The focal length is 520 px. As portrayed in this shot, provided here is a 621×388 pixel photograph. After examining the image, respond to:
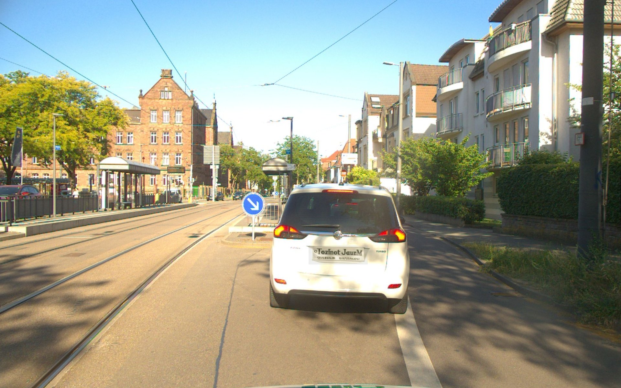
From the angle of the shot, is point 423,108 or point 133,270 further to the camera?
point 423,108

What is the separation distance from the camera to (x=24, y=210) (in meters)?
21.2

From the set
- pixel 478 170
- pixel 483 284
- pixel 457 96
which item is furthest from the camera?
pixel 457 96

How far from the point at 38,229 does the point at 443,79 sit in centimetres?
2849

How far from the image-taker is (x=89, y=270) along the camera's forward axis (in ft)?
33.5

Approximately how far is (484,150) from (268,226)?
18052 mm

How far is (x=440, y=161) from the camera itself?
1149 inches

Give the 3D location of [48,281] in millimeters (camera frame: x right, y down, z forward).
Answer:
(-4613, 1488, 9016)

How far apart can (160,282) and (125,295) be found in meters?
1.06

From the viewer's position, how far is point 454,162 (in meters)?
27.3

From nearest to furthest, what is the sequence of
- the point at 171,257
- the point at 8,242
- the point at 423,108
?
the point at 171,257 → the point at 8,242 → the point at 423,108

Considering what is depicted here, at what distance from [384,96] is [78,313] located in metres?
65.5

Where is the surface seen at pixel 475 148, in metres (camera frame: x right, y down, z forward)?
(8.72, -2.21, 28.45)

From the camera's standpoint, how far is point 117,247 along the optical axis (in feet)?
46.5

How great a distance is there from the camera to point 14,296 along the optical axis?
7577 millimetres

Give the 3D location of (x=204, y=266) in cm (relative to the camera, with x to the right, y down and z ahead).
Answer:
(-227, 148, 1068)

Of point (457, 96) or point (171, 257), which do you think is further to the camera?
point (457, 96)

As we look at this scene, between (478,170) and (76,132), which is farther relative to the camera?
(76,132)

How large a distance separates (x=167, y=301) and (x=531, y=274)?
21.2ft

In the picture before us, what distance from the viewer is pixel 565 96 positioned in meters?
23.9

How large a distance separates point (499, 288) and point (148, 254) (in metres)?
8.16

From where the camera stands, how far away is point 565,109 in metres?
24.0

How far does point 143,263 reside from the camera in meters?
11.0
